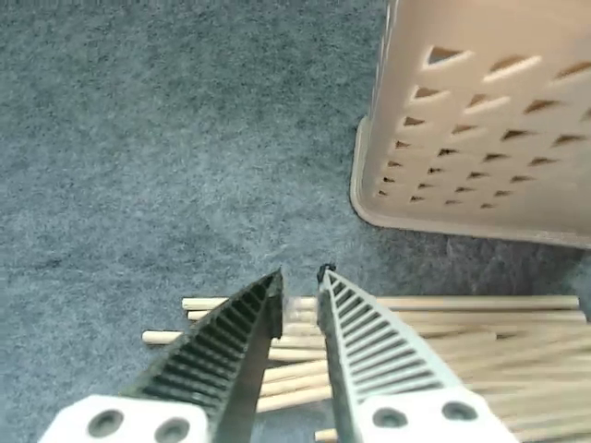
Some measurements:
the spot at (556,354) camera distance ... 19 cm
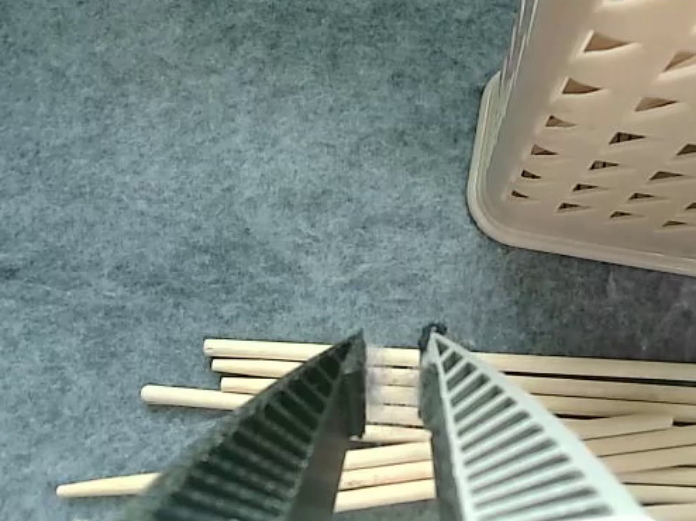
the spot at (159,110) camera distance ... 25 cm
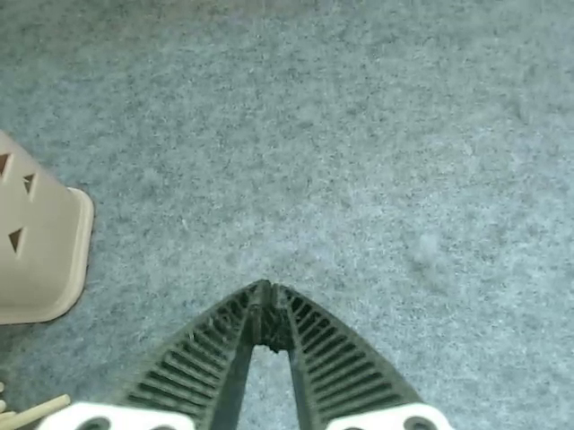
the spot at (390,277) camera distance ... 19 cm
